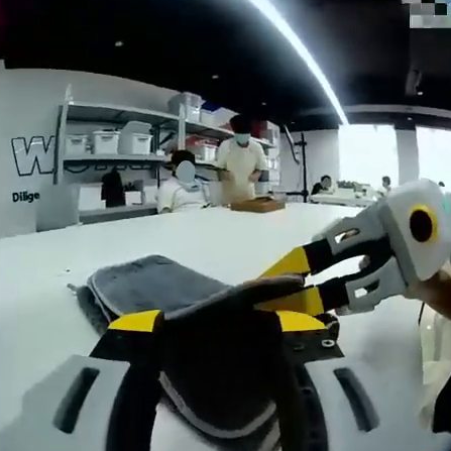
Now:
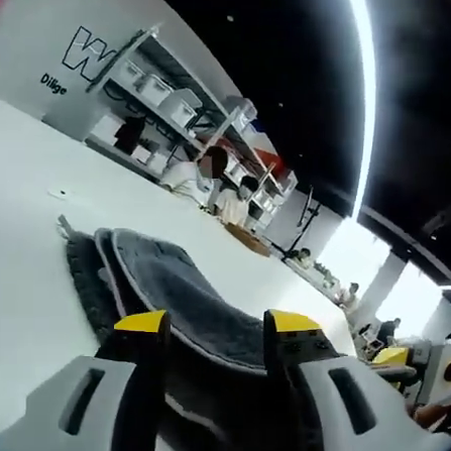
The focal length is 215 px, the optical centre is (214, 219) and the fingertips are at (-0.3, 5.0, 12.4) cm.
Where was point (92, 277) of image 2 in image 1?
[95, 308]
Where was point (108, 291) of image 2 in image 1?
[103, 314]
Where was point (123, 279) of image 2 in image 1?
[103, 303]
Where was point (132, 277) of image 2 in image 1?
[107, 299]
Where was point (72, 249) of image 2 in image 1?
[81, 299]
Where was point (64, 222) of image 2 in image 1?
[71, 287]
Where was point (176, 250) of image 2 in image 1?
[152, 259]
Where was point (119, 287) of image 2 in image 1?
[105, 309]
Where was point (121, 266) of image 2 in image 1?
[99, 295]
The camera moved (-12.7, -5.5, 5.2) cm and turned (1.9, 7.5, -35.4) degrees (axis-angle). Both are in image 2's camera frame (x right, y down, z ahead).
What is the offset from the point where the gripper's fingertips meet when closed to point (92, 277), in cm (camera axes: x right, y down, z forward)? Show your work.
In image 1: (95, 308)
Lens distortion: too large to triangulate
Estimated depth ≈ 16.4 cm
Right of the camera ≈ -10.9 cm
Down from the camera ≈ 5.3 cm
From the fingertips = (right, down, depth) - fingertips = (-10.9, 5.3, 16.4) - (-0.3, 5.0, 12.4) = (-10.6, 0.3, 4.0) cm
Between the fingers? no
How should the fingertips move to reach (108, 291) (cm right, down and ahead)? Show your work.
In image 1: (103, 314)
Lens distortion: too large to triangulate
Estimated depth ≈ 16.1 cm
Right of the camera ≈ -9.2 cm
Down from the camera ≈ 6.2 cm
From the fingertips = (right, down, depth) - fingertips = (-9.2, 6.2, 16.1) - (-0.3, 5.0, 12.4) = (-8.9, 1.2, 3.7) cm
Between the fingers? no
